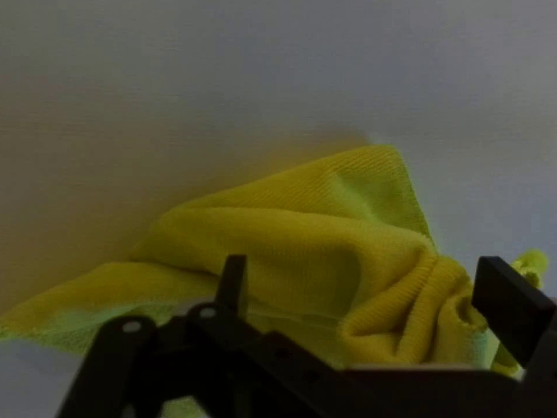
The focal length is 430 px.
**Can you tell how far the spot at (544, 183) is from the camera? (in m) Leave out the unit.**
0.222

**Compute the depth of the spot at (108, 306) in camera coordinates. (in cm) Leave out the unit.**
19.7

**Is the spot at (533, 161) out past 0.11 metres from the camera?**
yes

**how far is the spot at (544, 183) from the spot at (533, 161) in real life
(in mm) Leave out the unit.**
15

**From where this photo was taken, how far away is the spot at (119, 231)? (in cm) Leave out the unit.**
20.9

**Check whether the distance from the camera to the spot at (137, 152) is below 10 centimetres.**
no

